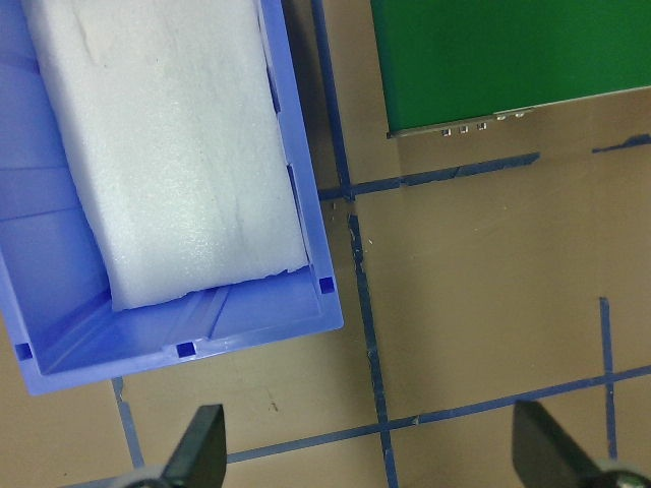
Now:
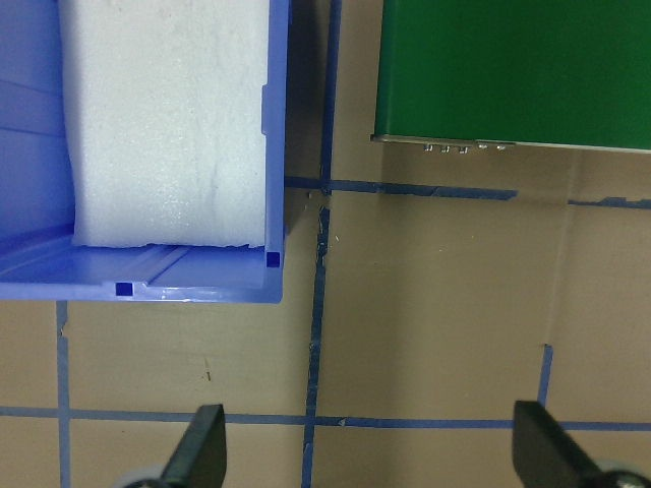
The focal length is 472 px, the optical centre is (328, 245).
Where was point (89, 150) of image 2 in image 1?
[108, 215]
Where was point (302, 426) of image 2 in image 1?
[377, 434]
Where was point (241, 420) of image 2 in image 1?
[317, 441]
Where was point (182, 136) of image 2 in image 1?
[197, 178]
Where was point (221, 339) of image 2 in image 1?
[278, 367]
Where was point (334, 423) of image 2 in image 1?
[408, 423]
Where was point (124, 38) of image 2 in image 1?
[116, 93]
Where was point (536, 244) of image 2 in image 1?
[570, 200]
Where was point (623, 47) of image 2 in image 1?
out of view
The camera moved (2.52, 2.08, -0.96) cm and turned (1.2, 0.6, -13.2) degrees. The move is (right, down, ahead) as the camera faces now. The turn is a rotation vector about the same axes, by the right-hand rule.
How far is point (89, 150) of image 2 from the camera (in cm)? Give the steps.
Match in image 1: (108, 215)
Lens distortion: small
Corrected for the turn = (108, 215) rotated by (-1.2, -0.6, 13.2) degrees = (114, 175)
Parallax in x = 114 - 89 = 25 px
Pixels from centre = 114 - 328 = -214 px
Depth = (focal length · move right - pixels from centre · move ahead) / parallax = (472 · 2.52 - (-214) · (-0.96)) / 25 = (1189.44 - 205.44) / 25 = 984 / 25 = 39.4 cm
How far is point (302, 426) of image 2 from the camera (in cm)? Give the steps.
Match in image 1: (377, 434)
Lens distortion: small
Corrected for the turn = (377, 434) rotated by (-1.2, -0.6, 13.2) degrees = (327, 451)
Parallax in x = 327 - 302 = 25 px
Pixels from centre = 327 - 328 = -1 px
Depth = (focal length · move right - pixels from centre · move ahead) / parallax = (472 · 2.52 - (-1) · (-0.96)) / 25 = (1189.44 - 0.96) / 25 = 1188.48 / 25 = 47.5 cm
